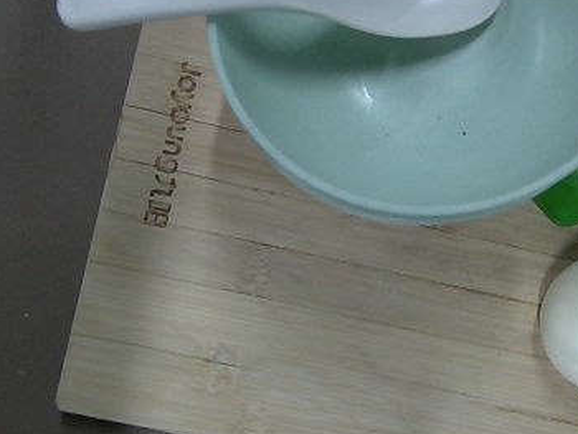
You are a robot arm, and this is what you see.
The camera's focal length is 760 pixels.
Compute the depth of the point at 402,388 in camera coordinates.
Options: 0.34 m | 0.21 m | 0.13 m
0.34 m

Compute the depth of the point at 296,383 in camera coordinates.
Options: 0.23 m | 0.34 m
0.34 m

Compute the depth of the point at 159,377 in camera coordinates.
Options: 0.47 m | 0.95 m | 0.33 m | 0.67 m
0.33 m

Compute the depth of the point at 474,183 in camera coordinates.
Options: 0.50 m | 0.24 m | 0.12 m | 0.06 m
0.24 m

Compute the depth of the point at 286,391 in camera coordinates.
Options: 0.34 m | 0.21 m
0.34 m

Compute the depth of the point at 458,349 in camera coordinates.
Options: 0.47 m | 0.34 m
0.34 m

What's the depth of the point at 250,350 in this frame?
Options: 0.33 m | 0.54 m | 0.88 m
0.33 m

